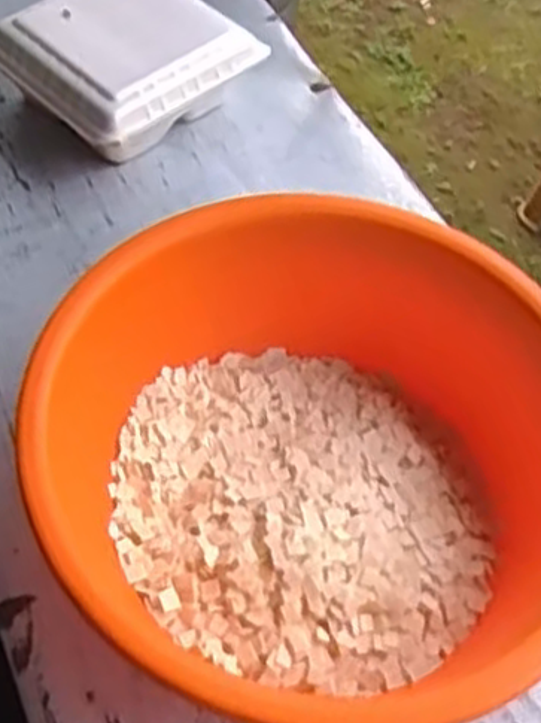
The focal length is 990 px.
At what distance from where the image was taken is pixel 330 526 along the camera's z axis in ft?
1.874

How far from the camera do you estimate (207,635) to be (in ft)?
1.811

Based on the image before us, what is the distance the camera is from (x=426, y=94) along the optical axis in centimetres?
223.5

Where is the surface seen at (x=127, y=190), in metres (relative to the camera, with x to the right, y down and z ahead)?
(-0.114, -0.137, 0.774)

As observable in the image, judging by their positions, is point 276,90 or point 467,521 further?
point 276,90

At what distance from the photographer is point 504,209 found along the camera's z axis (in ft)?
6.490

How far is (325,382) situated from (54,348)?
0.662 feet

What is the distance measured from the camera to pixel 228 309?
63.2cm

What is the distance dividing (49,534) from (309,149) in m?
0.438

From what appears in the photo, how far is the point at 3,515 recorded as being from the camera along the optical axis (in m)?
0.601

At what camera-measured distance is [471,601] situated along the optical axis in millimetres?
572

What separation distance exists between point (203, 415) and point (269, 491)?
2.86 inches

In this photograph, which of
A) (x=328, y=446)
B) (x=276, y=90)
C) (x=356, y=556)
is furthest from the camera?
(x=276, y=90)

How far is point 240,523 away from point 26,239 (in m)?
0.302

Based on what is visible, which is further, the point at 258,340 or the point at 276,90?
the point at 276,90

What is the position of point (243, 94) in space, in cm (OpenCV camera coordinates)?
(-2.3, -22.2, 81.0)

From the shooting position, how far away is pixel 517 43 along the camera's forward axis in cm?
234.8

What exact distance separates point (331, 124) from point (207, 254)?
0.272 m

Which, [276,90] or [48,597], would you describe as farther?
[276,90]

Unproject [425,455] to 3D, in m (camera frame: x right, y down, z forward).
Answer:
(0.094, 0.057, 0.624)

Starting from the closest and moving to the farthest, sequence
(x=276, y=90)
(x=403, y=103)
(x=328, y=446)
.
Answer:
1. (x=328, y=446)
2. (x=276, y=90)
3. (x=403, y=103)

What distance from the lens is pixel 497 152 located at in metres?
2.109

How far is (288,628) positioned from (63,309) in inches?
8.45
